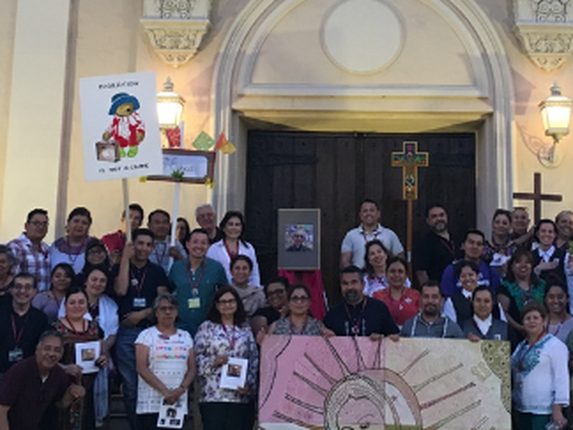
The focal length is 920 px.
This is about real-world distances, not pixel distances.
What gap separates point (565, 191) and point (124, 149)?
17.2 ft

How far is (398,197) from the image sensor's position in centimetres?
1113

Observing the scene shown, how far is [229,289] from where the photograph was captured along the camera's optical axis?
23.6 feet

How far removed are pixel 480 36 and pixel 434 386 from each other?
523cm

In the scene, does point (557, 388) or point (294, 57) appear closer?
point (557, 388)

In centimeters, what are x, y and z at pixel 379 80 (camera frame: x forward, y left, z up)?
(1082, -110, 159)

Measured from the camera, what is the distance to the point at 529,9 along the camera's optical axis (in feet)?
34.4

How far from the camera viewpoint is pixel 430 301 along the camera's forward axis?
704 cm

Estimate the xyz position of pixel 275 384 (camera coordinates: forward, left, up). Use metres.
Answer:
(7.09, 0.09, -1.29)

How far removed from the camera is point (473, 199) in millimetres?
11198

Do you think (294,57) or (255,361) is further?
(294,57)

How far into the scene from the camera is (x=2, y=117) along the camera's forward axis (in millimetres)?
10885

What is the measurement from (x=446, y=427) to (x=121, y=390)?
3271 millimetres

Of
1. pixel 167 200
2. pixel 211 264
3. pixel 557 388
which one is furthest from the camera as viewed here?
pixel 167 200

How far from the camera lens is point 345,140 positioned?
1142 cm

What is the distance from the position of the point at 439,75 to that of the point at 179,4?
10.4ft

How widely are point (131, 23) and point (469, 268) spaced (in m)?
5.45

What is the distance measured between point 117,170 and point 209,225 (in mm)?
1247

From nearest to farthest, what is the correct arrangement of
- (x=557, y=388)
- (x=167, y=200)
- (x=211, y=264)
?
(x=557, y=388)
(x=211, y=264)
(x=167, y=200)

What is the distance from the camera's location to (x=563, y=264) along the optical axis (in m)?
8.22

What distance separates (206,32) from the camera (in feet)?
35.3

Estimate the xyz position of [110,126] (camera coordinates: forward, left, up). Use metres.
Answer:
(7.92, 1.51, 0.76)
